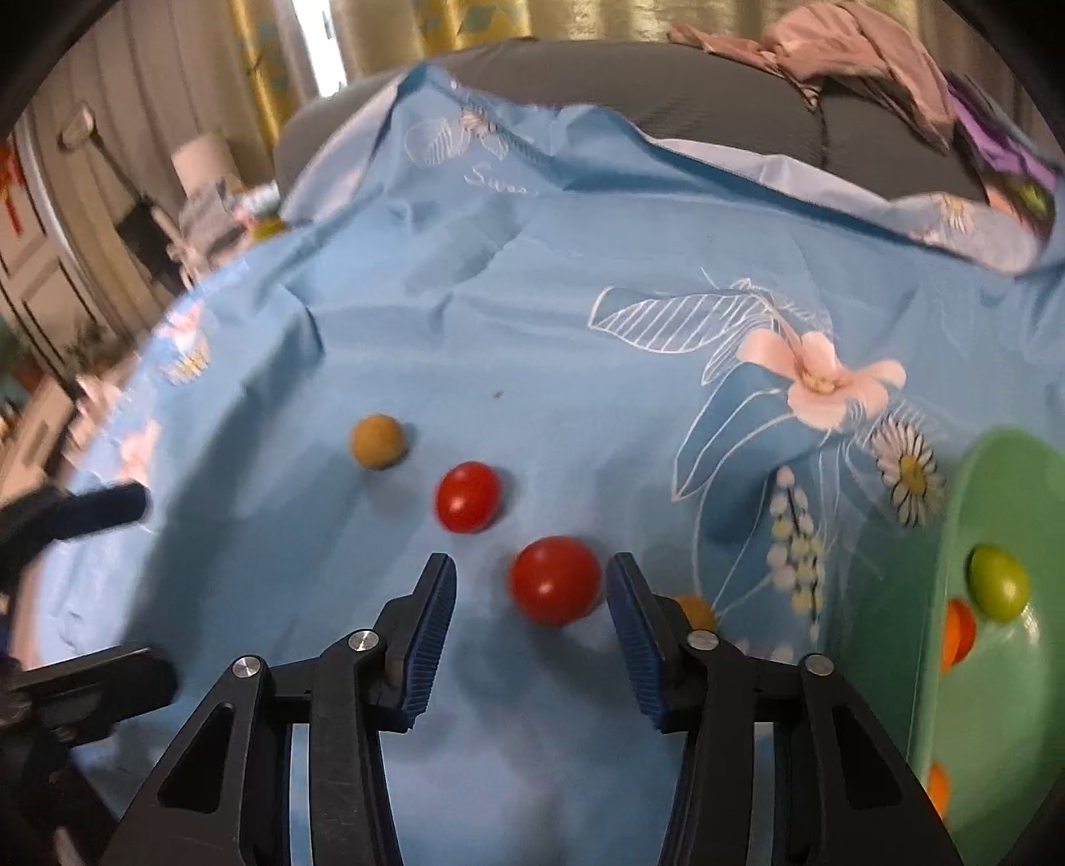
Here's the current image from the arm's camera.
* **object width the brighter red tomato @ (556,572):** 1.2in.
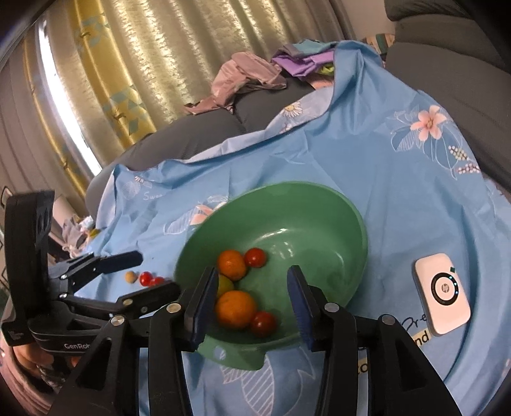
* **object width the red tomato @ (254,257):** 1.1in.
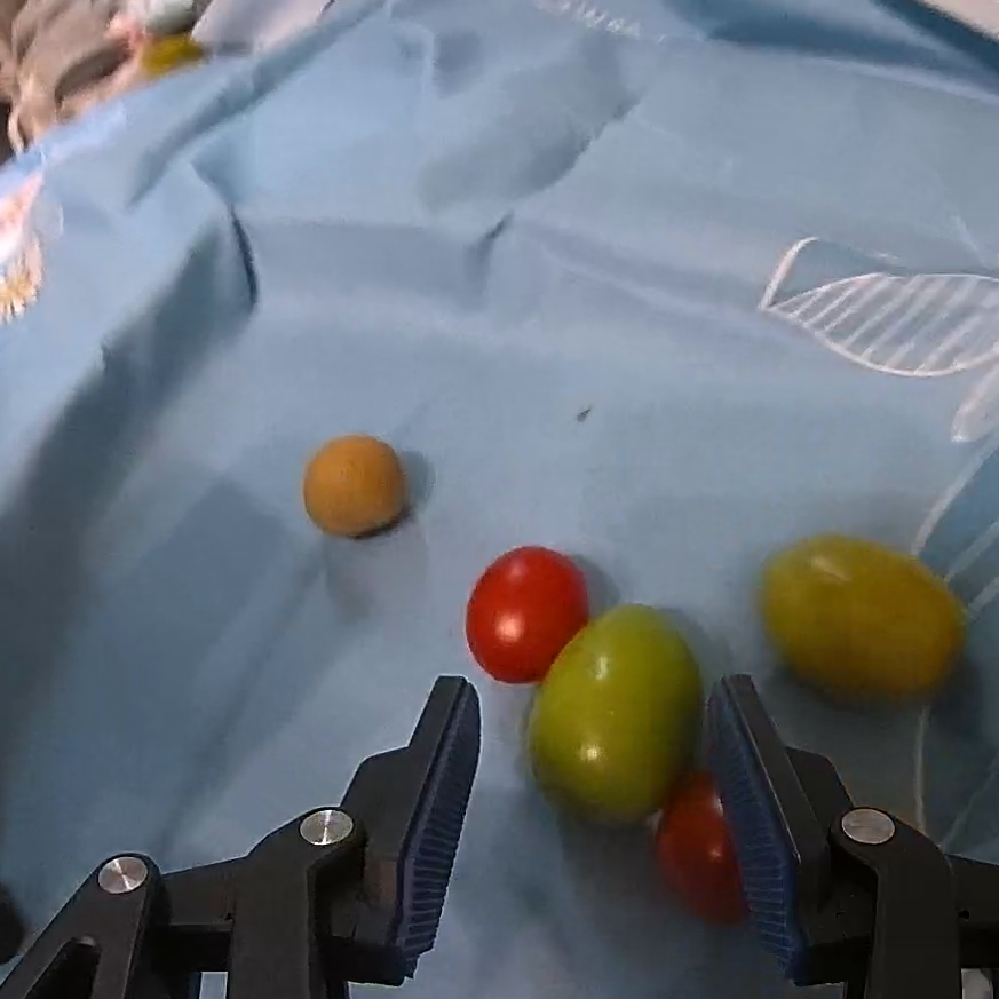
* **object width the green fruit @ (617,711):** 1.3in.
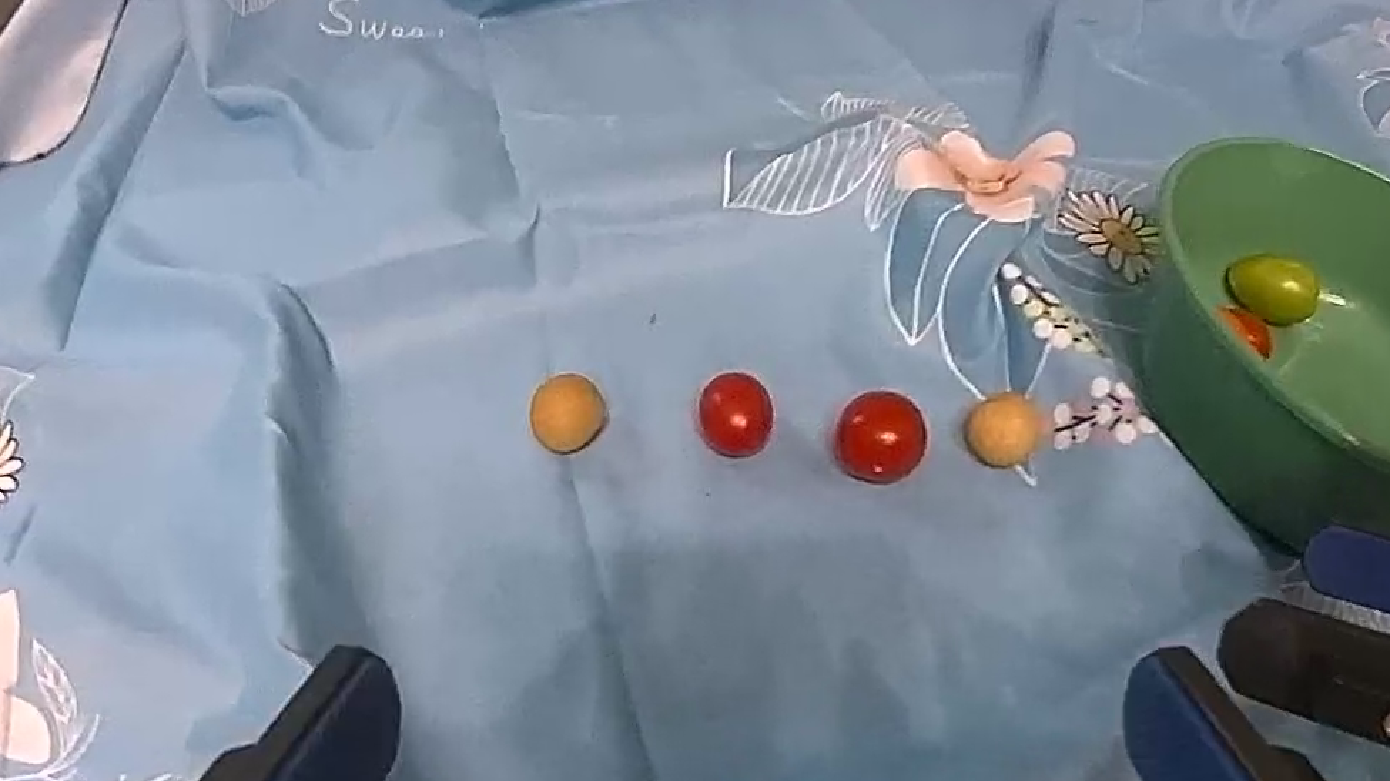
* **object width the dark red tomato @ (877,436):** 1.2in.
